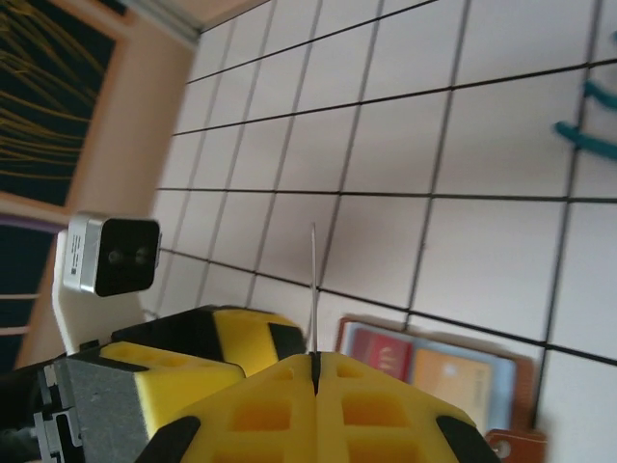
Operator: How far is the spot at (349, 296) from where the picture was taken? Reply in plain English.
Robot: The range from the camera to the spot at (349, 296) is 0.357 m.
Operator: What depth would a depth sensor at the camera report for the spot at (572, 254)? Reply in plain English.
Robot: The spot at (572, 254) lies at roughly 0.250 m from the camera.
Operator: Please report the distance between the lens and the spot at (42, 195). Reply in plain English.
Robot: The distance between the lens and the spot at (42, 195) is 0.604 m.
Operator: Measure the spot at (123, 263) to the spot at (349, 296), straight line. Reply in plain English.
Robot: Measured in 3D, the distance from the spot at (123, 263) to the spot at (349, 296) is 0.212 m.
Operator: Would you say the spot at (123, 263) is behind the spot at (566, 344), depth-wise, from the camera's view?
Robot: no
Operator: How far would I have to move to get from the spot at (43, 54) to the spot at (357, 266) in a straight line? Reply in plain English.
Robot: distance from the spot at (43, 54) to the spot at (357, 266) is roughly 0.603 m
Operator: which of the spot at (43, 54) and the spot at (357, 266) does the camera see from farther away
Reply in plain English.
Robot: For the spot at (43, 54) versus the spot at (357, 266), the deeper object is the spot at (43, 54).
